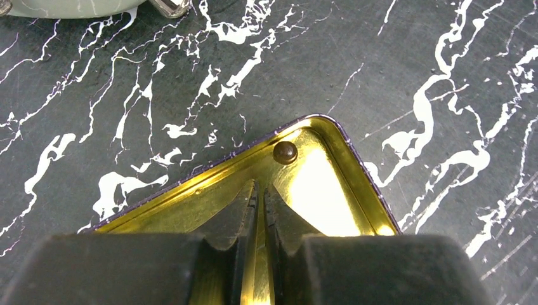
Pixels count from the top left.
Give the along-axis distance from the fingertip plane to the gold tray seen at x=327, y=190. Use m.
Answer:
0.014 meters
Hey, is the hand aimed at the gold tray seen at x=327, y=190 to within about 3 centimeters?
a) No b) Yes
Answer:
a)
